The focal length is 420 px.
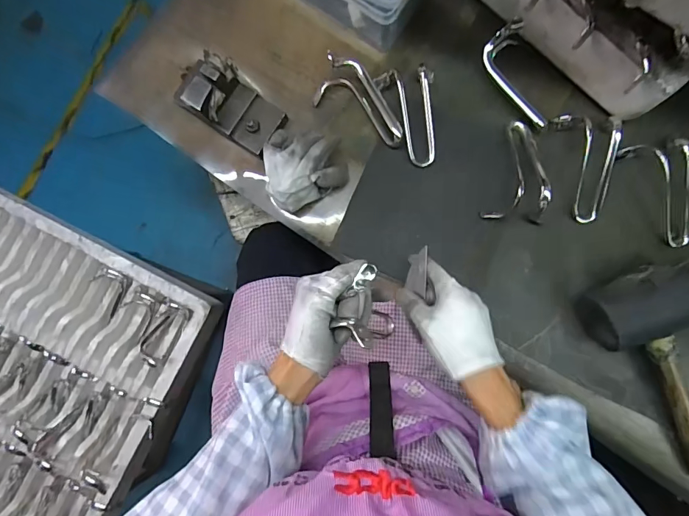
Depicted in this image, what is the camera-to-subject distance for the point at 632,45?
0.419 meters

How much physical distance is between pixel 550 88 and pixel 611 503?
1.451 ft

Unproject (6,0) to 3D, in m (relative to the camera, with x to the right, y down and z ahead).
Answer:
(-1.248, -0.952, 1.558)

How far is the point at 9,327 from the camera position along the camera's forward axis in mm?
770

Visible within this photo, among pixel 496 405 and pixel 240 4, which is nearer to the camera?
pixel 496 405

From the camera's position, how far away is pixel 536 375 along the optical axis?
19.26 inches

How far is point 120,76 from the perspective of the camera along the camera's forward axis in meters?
0.569

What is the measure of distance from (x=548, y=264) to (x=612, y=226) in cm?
9.2

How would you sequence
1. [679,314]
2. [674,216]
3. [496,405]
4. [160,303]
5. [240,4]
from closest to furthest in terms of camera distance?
[496,405]
[679,314]
[674,216]
[240,4]
[160,303]

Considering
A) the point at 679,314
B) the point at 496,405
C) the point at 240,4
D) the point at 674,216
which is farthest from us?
the point at 240,4

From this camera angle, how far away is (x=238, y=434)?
1.172 feet

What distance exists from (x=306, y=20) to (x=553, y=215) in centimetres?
40.3

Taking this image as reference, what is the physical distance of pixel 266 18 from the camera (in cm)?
57.2

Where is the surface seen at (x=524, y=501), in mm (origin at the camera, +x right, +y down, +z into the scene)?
(151, 204, 353)

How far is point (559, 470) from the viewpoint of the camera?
338 millimetres

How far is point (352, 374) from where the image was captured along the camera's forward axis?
1.641 ft

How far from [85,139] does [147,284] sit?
93.8 cm

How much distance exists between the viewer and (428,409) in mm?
481

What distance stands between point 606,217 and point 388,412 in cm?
34.3

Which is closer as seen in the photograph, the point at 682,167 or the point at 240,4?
the point at 682,167

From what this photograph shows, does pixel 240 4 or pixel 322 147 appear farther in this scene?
pixel 240 4

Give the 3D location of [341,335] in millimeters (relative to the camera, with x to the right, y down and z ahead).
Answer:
(-2, 72, 392)

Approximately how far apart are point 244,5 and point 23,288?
0.651 meters
